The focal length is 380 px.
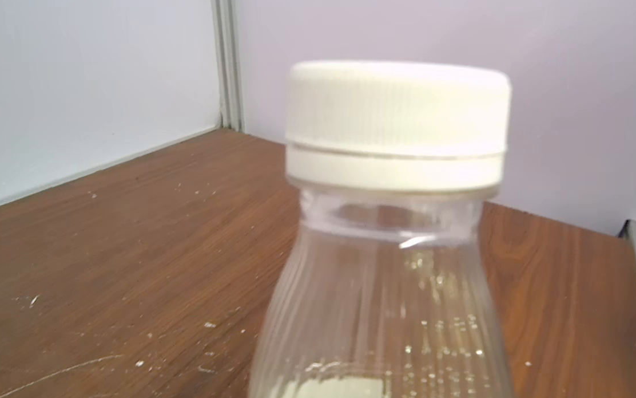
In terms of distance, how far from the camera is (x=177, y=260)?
0.409 m

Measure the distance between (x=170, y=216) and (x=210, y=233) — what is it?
6.2 centimetres

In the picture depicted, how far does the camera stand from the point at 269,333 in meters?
0.076

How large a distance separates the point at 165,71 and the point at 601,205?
70.9cm

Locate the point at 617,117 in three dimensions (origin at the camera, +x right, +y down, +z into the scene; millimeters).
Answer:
(389, -98, 468)

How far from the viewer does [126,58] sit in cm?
63.0

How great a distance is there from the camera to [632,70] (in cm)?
44.5

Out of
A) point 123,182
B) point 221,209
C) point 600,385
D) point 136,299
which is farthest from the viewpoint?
point 123,182

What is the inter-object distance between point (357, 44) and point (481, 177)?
610 mm

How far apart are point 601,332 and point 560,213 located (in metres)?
0.252

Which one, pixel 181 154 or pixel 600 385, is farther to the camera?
pixel 181 154

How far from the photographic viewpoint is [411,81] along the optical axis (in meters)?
0.057

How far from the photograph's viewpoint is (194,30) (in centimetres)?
71.9

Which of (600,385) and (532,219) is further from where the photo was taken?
(532,219)

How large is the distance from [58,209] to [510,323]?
1.699 ft

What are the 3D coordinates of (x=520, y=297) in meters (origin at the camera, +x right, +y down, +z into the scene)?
(0.208, 0.095, 0.368)

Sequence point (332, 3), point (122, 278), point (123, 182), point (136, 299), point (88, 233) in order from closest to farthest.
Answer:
point (136, 299)
point (122, 278)
point (88, 233)
point (123, 182)
point (332, 3)

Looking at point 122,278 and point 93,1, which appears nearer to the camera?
point 122,278

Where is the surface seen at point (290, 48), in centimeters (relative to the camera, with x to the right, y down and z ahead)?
(-4.3, -23.7, 69.4)

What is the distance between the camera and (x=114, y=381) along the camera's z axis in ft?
0.940

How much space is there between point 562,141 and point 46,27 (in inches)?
26.93

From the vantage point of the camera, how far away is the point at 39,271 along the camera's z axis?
391 millimetres

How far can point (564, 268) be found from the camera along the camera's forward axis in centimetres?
41.2
